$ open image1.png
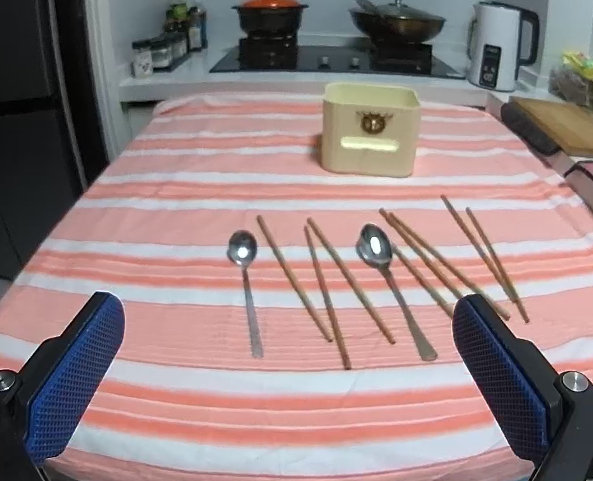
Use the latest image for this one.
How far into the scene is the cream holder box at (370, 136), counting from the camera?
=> 24.0 inches.
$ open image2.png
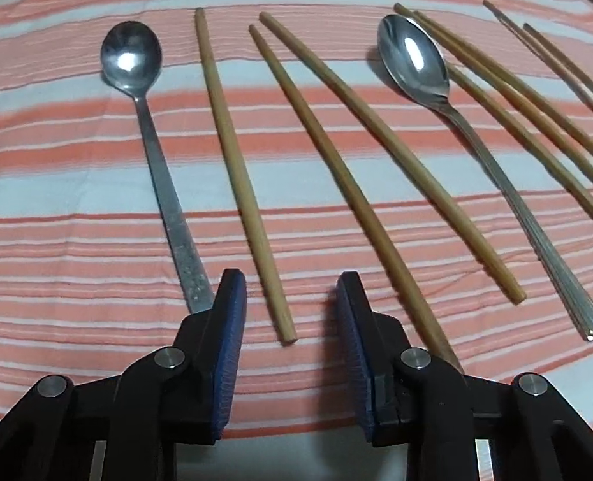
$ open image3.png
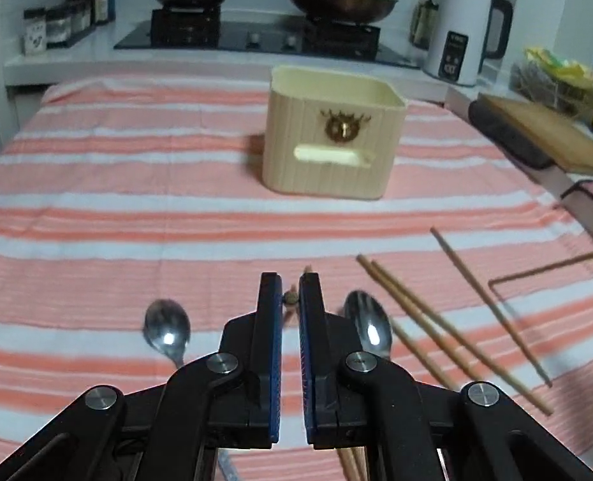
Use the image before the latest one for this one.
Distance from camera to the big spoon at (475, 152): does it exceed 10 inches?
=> No.
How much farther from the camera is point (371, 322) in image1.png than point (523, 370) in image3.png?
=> 3.8 inches.
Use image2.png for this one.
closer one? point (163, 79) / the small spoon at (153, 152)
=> The small spoon at (153, 152).
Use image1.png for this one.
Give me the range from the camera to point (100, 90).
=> 35.4 inches.
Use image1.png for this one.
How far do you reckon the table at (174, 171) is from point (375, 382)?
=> 19.4 inches.
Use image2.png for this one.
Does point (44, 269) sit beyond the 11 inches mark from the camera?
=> No.
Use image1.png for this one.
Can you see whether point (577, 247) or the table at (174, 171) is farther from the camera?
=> The table at (174, 171).
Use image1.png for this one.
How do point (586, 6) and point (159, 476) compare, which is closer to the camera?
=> Point (159, 476).
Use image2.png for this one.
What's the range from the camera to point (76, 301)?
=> 4.7 inches.
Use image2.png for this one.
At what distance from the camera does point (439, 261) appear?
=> 5.5 inches.
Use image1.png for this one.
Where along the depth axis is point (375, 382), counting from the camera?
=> 13.2 inches.
